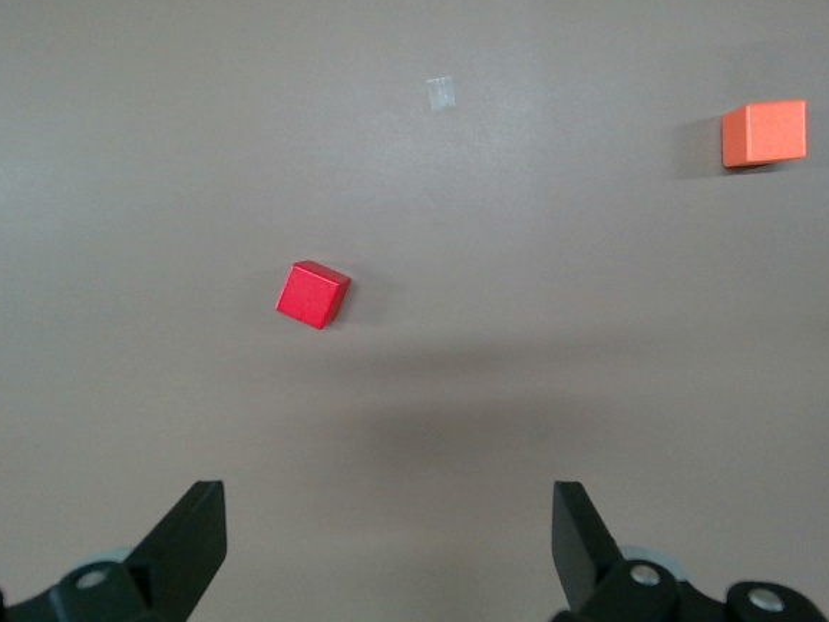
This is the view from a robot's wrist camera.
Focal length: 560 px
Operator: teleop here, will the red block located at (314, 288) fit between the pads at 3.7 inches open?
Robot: yes
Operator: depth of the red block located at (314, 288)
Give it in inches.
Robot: roughly 20.2 inches
